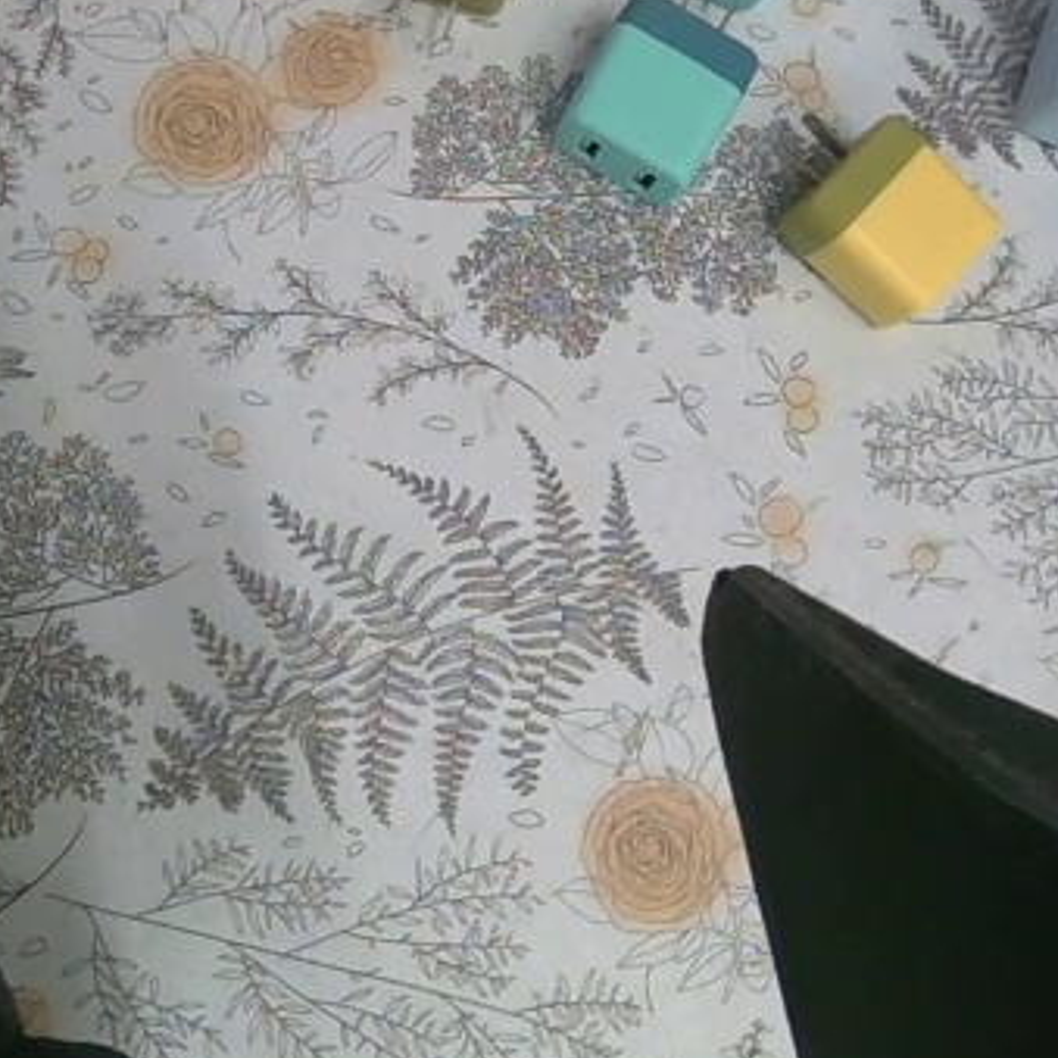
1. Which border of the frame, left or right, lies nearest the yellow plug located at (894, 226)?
right
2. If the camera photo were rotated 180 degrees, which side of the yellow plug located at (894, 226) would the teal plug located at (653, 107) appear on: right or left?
right
